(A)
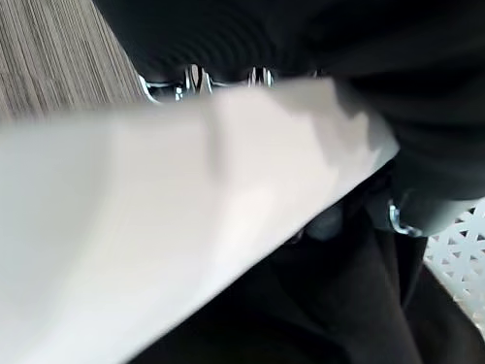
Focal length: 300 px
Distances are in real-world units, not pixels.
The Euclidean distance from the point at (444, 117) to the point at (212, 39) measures 2 inches.
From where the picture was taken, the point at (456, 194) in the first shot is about 3 inches away.
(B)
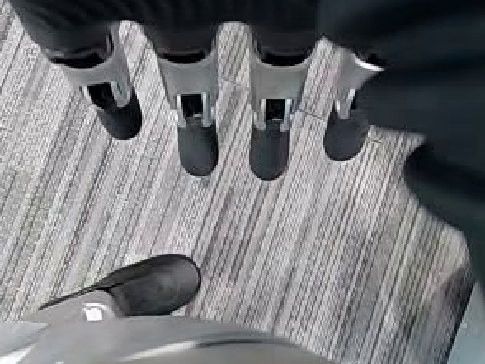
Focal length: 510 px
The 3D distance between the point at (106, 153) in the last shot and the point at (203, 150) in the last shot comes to 16 inches.
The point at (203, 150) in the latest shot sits 7 inches from the camera.
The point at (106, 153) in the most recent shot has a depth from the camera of 22 inches.
